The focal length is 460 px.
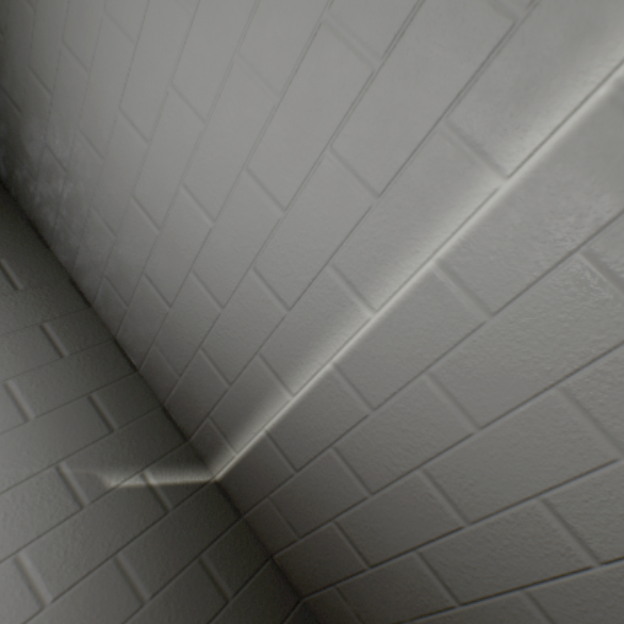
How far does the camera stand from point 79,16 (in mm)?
1370

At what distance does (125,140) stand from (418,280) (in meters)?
1.03

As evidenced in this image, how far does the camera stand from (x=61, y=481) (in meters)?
1.45

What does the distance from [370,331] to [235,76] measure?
690 millimetres

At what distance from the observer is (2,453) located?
55.7 inches

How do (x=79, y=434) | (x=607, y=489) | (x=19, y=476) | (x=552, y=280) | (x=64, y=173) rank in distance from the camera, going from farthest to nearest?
(x=64, y=173), (x=79, y=434), (x=19, y=476), (x=607, y=489), (x=552, y=280)

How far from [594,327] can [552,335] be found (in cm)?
7

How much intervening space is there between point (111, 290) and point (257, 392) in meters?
0.76

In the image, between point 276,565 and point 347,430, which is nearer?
point 347,430

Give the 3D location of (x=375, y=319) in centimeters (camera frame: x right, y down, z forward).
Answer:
(15, 2, 108)

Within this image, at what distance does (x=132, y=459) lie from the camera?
1600mm

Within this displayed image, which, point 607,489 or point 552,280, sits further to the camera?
point 607,489

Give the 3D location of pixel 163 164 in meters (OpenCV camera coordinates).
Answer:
(-0.44, -0.43, 1.35)

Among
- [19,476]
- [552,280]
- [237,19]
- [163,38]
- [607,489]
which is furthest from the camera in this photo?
[19,476]

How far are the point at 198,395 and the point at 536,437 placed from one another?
1080 millimetres

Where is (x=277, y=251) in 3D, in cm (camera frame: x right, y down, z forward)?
(-9, -16, 119)

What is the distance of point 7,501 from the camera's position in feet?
4.44

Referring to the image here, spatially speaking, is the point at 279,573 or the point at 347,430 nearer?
the point at 347,430

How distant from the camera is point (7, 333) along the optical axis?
1638mm

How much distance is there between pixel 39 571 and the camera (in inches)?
51.1

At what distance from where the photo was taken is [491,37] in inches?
30.0

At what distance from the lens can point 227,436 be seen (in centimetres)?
158

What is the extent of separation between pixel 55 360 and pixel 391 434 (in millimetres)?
1232
